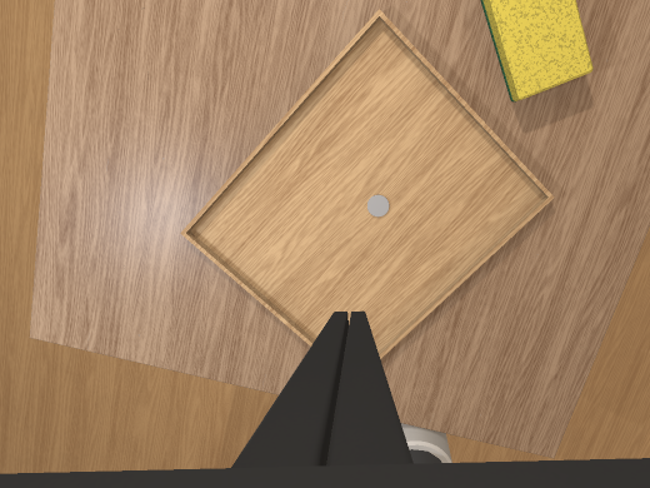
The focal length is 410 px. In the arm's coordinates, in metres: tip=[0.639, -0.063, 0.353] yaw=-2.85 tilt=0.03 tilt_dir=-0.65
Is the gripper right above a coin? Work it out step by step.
Coin: at (378, 205)
Spot straight below the gripper: (373, 204)
Offset right in the picture ≈ 0.005 m
Offset up in the picture ≈ -0.001 m
Picture right, in the arm's axes = (cos(yaw), sin(yaw)) = (cos(-2.85), sin(-2.85)) = (-0.958, -0.287)
Picture up, in the arm's axes = (-sin(yaw), cos(yaw)) = (0.287, -0.958)
Move = offset right × picture right + offset up × picture up = 0.005 × (-0.958, -0.287) + (-0.001) × (0.287, -0.958) = (-0.005, 0.000) m
Target = tip + move = (0.639, -0.063) + (-0.005, 0.000) = (0.634, -0.063) m
Length of the move = √((-0.005)² + 0.000²) = 0.005 m
Lined up (within 0.02 m)? 0.005 < 0.02, so yes
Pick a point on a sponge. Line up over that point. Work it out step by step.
Sponge: at (535, 24)
Spot straight below the gripper: (373, 204)
Offset right in the picture ≈ 0.147 m
Offset up in the picture ≈ 0.159 m
Picture right, in the arm's axes = (cos(yaw), sin(yaw)) = (cos(-2.85), sin(-2.85)) = (-0.958, -0.287)
Picture up, in the arm's axes = (-sin(yaw), cos(yaw)) = (0.287, -0.958)
Move = offset right × picture right + offset up × picture up = 0.147 × (-0.958, -0.287) + 0.159 × (0.287, -0.958) = (-0.095, -0.195) m
Target = tip + move = (0.639, -0.063) + (-0.095, -0.195) = (0.544, -0.258) m
Length of the move = √((-0.095)² + (-0.195)²) = 0.217 m
Lined up before the move (within 0.02 m)? 0.217 ≥ 0.02, so no
